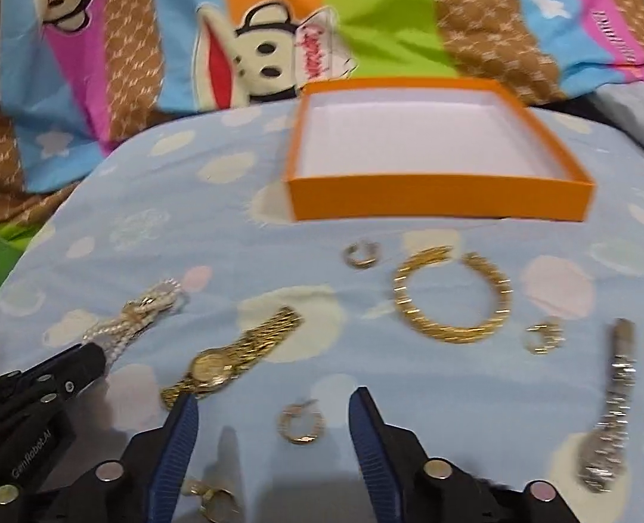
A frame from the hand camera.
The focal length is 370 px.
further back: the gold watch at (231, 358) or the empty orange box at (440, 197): empty orange box
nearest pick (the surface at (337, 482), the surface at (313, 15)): surface at (337, 482)
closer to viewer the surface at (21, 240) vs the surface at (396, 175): surface at (396, 175)
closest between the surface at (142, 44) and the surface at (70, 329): surface at (70, 329)
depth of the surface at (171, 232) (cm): 24.9
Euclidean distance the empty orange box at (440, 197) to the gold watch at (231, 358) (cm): 15.0
